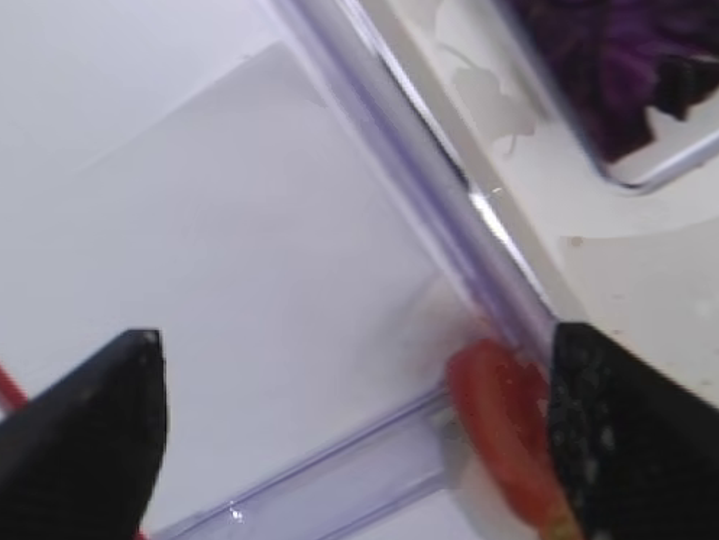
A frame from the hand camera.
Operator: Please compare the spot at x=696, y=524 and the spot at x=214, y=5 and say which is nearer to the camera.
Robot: The spot at x=696, y=524
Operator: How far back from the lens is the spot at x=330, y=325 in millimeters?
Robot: 248mm
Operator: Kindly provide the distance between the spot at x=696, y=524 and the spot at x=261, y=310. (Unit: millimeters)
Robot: 184mm
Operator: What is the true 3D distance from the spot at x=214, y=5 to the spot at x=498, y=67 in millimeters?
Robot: 88mm
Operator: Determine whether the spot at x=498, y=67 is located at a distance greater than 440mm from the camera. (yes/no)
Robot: No
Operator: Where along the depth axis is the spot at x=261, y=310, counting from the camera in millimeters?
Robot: 247mm
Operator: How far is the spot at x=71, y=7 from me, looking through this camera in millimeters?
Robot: 212mm
